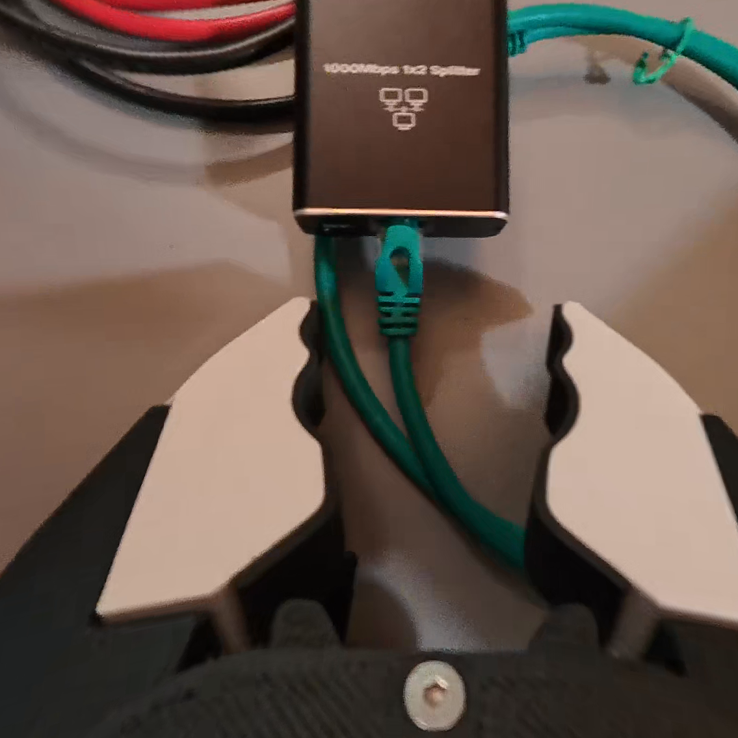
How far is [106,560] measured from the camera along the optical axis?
0.240 ft

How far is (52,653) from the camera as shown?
64 millimetres

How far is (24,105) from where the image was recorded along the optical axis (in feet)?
0.547

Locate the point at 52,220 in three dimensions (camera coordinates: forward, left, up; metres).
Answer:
(0.161, 0.088, 0.044)

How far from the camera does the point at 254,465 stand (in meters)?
0.084

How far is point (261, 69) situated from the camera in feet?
0.541

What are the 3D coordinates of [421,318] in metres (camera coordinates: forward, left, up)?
(0.150, -0.017, 0.016)

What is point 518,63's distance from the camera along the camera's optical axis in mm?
161

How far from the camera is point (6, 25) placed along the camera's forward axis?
0.160 meters

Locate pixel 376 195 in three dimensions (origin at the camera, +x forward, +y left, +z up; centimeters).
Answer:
(11.9, -0.3, 4.1)

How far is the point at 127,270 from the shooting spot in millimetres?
157

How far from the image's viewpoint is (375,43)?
12.1 centimetres
